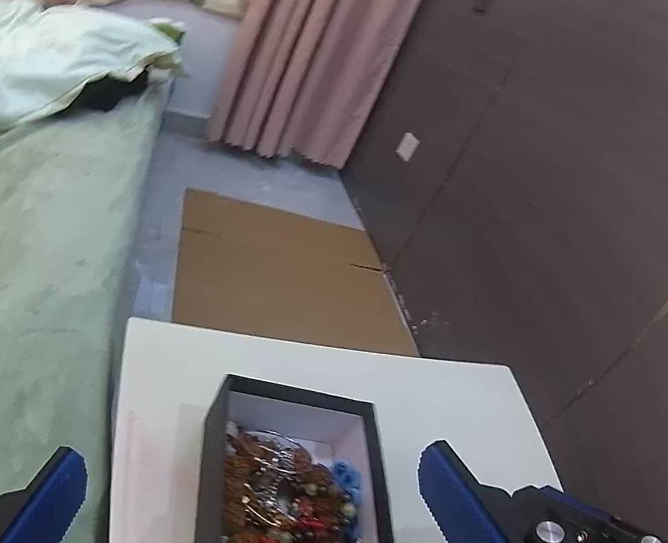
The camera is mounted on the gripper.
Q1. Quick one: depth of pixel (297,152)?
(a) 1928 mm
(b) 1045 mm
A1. a

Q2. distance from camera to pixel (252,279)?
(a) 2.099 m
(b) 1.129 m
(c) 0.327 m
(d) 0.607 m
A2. b

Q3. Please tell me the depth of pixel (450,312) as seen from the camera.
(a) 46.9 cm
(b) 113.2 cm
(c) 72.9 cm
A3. b

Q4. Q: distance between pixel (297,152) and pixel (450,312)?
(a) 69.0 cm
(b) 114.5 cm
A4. b

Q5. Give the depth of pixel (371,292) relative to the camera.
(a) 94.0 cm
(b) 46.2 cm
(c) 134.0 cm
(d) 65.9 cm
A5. c

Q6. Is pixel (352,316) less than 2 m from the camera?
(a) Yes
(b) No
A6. a

